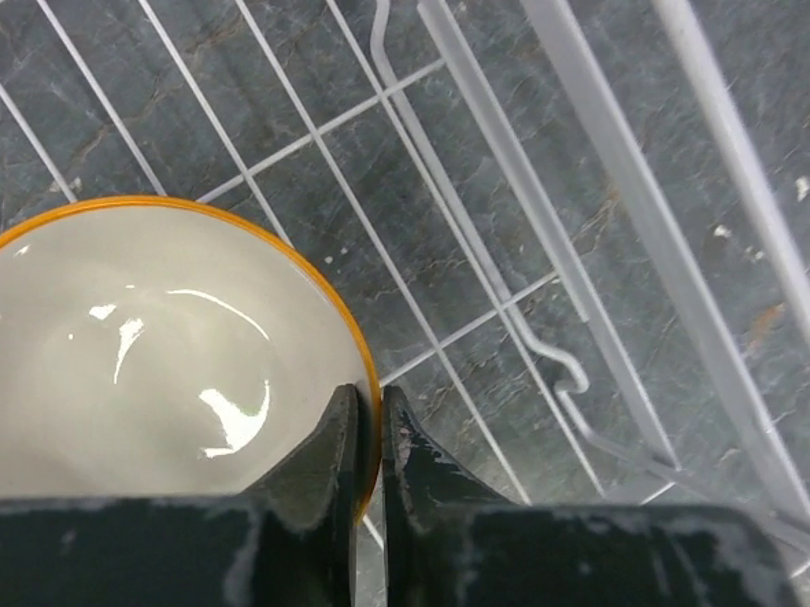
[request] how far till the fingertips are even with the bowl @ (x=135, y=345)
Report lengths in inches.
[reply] 0.4 in.
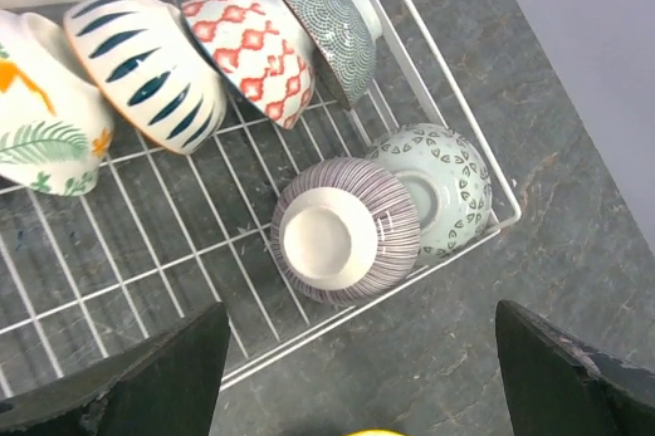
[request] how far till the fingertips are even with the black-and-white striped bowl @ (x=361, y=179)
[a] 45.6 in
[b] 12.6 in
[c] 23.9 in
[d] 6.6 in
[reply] d
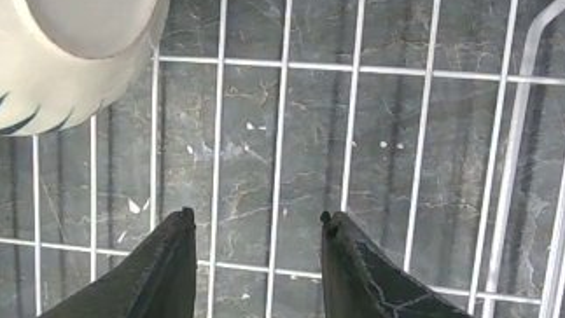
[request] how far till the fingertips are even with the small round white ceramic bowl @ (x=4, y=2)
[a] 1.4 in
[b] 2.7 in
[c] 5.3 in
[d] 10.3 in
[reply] b
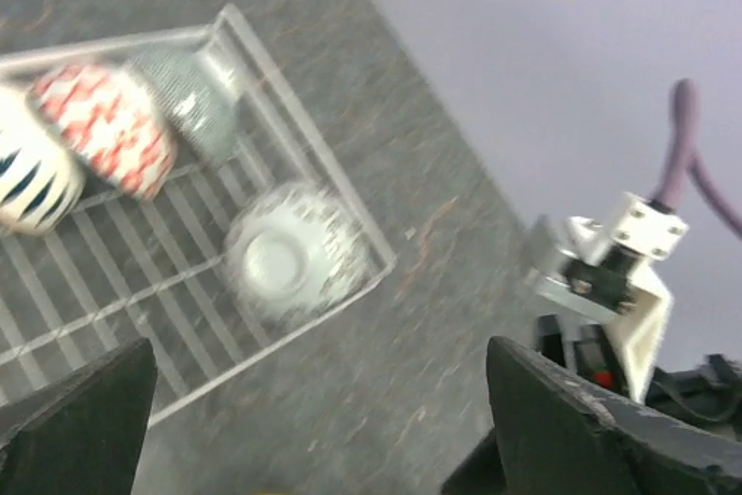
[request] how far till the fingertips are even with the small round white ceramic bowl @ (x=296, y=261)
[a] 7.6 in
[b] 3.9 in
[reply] a
